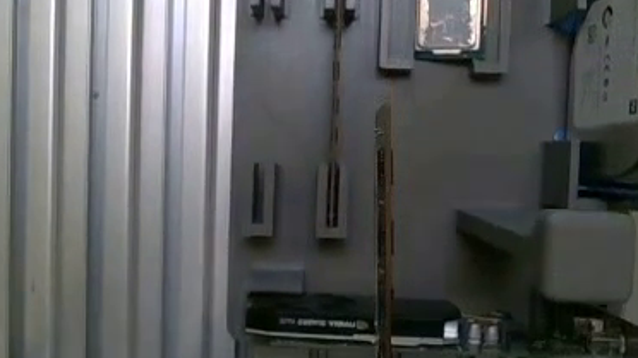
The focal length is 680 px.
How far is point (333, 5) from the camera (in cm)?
32.0
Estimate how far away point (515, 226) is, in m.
0.257
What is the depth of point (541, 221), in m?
0.220
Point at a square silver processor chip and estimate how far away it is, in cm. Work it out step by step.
Pixel: (448, 9)
Endpoints: (417, 21), (482, 21)
Size in pixels = 482 − 417 = 65 px
Real size ≈ 3.2 cm
Depth = focal length × real size / size in pixels = 680 × 3.2 / 65 = 33.5 cm
